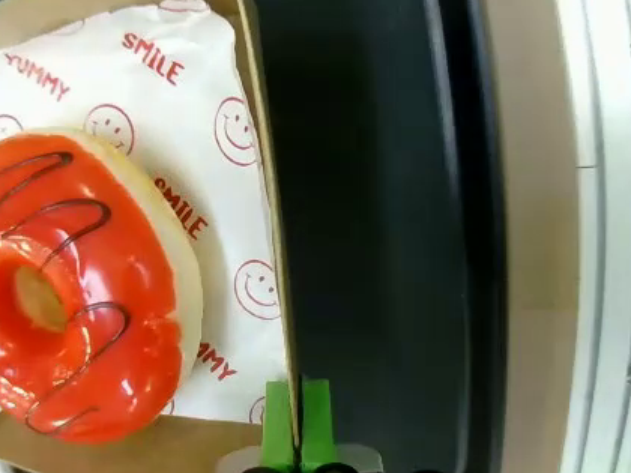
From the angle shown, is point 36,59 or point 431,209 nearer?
point 36,59

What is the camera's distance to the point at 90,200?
12.2cm

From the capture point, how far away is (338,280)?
0.684 ft

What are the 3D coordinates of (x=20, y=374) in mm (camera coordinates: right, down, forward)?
(-83, 39, 134)

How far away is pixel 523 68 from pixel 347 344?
12.4cm

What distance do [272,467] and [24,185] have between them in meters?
0.091

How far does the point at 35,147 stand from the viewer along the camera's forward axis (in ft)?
0.410

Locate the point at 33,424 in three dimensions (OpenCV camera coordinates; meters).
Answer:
(-0.082, 0.056, 0.139)

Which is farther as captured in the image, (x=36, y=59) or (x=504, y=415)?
(x=504, y=415)

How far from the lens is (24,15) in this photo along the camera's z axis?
134mm

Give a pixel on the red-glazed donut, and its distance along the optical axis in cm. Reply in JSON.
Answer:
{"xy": [63, 289], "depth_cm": 12.3}

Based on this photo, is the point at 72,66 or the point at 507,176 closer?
the point at 72,66

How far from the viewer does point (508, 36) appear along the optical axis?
0.171m

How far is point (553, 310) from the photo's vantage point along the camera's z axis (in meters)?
0.191

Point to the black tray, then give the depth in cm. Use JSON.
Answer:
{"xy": [377, 156], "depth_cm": 19.3}

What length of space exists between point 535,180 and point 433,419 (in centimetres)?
10.5

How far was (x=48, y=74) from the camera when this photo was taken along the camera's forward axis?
0.469ft

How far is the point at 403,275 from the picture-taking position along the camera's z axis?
7.96 inches

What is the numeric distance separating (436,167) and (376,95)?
0.108ft

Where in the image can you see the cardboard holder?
[251, 48]
